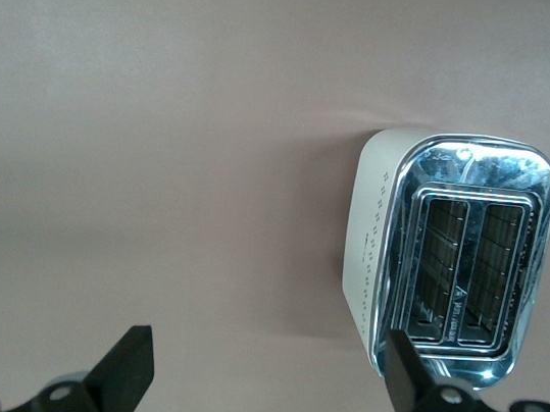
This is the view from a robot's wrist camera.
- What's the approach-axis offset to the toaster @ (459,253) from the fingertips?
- Looks like 20.3cm.
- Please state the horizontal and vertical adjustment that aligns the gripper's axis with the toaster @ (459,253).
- It's 16.4cm right and 2.0cm down.
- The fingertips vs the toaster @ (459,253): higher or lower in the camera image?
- In the camera image, the fingertips appear lower than the toaster @ (459,253).
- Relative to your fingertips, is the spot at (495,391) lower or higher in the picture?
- The spot at (495,391) is lower in the picture.
